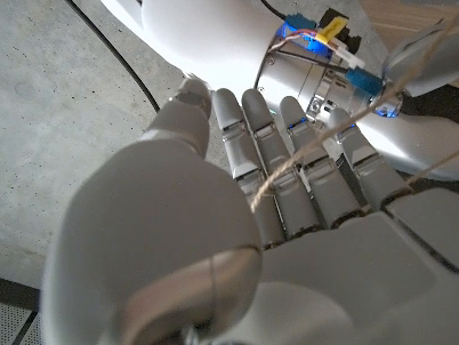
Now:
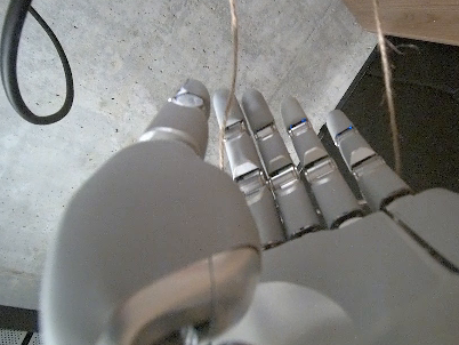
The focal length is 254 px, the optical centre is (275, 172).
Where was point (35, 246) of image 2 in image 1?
[51, 230]
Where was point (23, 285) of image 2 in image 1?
[33, 265]
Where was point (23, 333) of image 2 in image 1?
[28, 311]
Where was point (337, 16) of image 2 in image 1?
[371, 48]
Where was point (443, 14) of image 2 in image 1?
out of view
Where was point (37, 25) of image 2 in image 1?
[84, 26]
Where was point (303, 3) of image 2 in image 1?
hidden
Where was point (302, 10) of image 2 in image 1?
hidden
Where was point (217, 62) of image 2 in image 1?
hidden
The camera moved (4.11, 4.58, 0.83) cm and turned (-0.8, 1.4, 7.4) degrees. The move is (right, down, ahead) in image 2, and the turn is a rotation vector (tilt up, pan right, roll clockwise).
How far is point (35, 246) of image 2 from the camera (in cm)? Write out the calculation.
Match in image 1: (51, 230)
Lens distortion: small, but non-square pixels can throw off triangulation
Depth ~ 91.2 cm
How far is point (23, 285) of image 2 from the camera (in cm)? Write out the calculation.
Match in image 1: (33, 265)
Lens distortion: small, but non-square pixels can throw off triangulation
Depth ~ 97.2 cm
